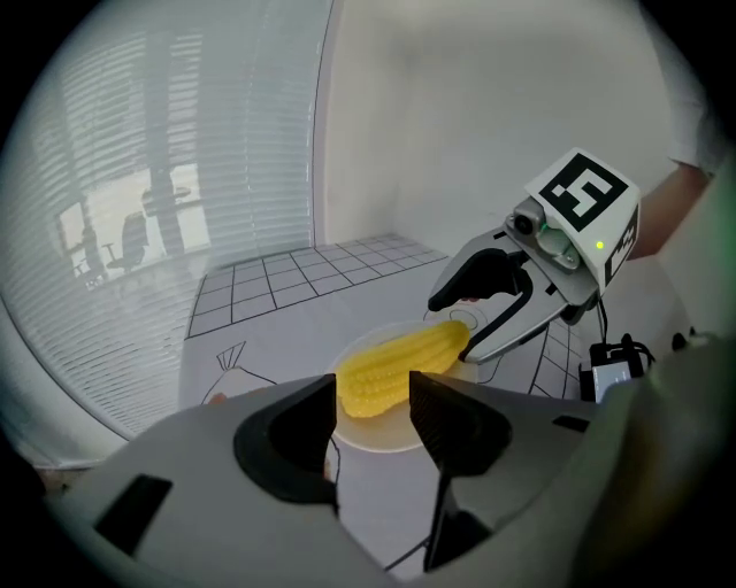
Ranking point (386, 453) and point (438, 232) by depth, the farther comes out as point (438, 232).
The camera sees point (436, 172) at a depth of 42 centimetres.
Point (340, 285) sits 31 centimetres from the camera.
Straight-line distance, point (340, 285) to point (432, 355): 22 centimetres.
The difference in camera distance, point (484, 221) minus point (519, 244), is 25 centimetres.
The distance from point (484, 221) to point (519, 244) is 32 centimetres.
Point (432, 355) appears at a camera distance of 12 centimetres.
